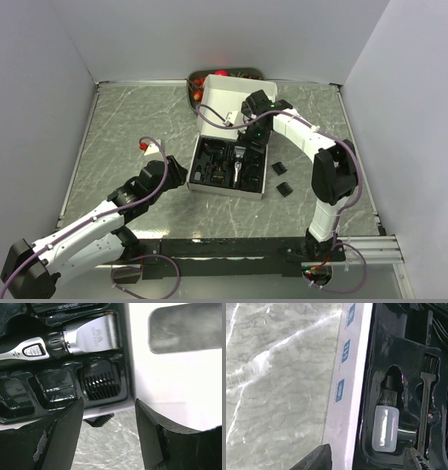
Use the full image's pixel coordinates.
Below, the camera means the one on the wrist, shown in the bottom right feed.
[INFO] closest to lens, the white box at [350, 362] or the surface at [310, 303]: white box at [350, 362]
[INFO] the surface at [312, 462] z distance from camera (inches): 4.7
[INFO] measured depth of the surface at [442, 316] (inches): 10.9
